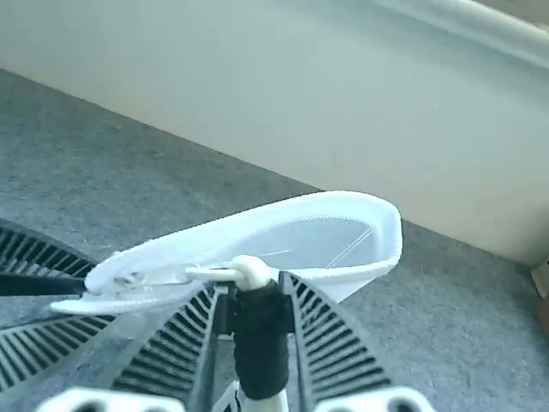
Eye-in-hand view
Prompt: Tell me how far into the scene the pale wall at pixel column 257, row 85 sits, measured from the camera. (Unit: centimeters) Just the number.
Response: 48.1

Prompt: Tell me how far into the scene pixel column 371, row 148 sits, measured from the camera. (Unit: centimeters) Just the number.
Response: 50.2

Prompt: Tell me how far into the scene pixel column 345, row 353 sits, measured from the camera. (Unit: centimeters) Just the number.
Response: 8.8

Prompt: Tell me how far into the scene pixel column 180, row 118 sits, measured from the camera. (Unit: centimeters) Just the number.
Response: 52.3

Prompt: Tell me how far into the scene pixel column 373, row 141 sits, measured from the camera. (Unit: centimeters) Just the number.
Response: 49.6

